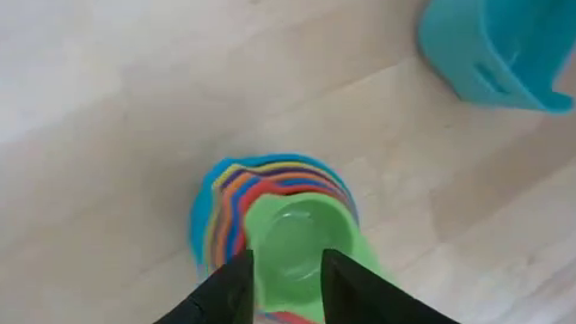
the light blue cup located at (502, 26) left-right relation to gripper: right
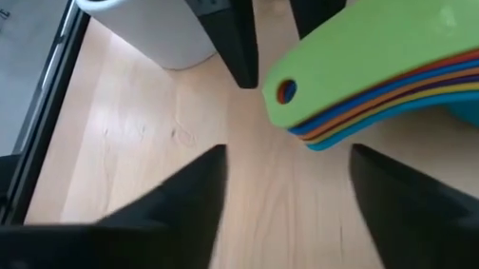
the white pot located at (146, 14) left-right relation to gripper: left
